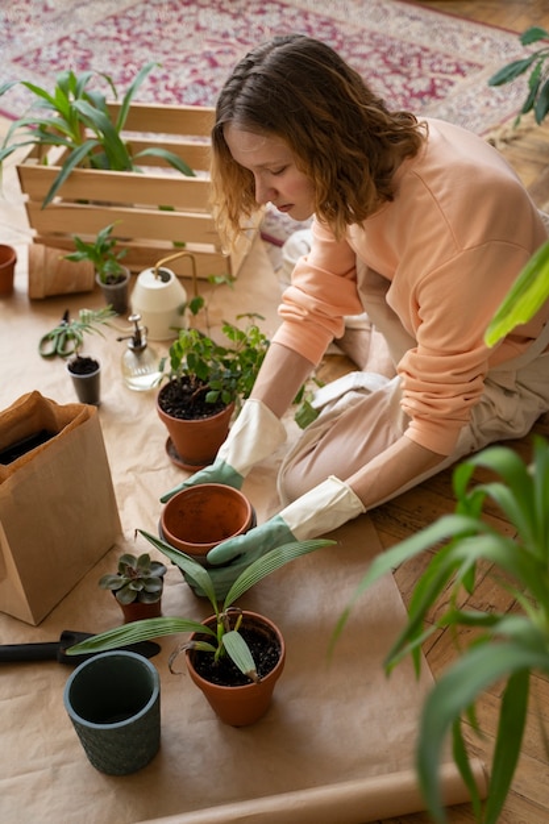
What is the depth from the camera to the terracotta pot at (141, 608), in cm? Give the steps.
Edge pixels: (116, 603), (161, 601)
Physical span across the line of sight: about 7.6 cm
Apparent span = sqrt((161 - 116)^2 + (603 - 601)^2) = 45 px
Focal length: about 970 px
Depth = focal length * physical span / apparent span = 970 * 7.6 / 45 = 163.8 cm
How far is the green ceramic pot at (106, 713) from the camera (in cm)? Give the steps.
Edge pixels: (113, 651), (114, 776)
Physical span across the line of sight: about 18.6 cm
Apparent span = sqrt((114 - 113)^2 + (776 - 651)^2) = 125 px
Depth = focal length * physical span / apparent span = 970 * 18.6 / 125 = 144.3 cm
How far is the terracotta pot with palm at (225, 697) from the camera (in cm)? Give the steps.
Edge pixels: (201, 692), (282, 635)
Physical span across the line of sight: about 15.1 cm
Apparent span = sqrt((282 - 201)^2 + (692 - 635)^2) = 99 px
Depth = focal length * physical span / apparent span = 970 * 15.1 / 99 = 147.9 cm
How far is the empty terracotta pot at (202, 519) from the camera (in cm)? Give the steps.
Edge pixels: (170, 545), (239, 491)
Physical span across the line of sight: about 15.8 cm
Apparent span = sqrt((239 - 170)^2 + (545 - 491)^2) = 88 px
Depth = focal length * physical span / apparent span = 970 * 15.8 / 88 = 174.2 cm
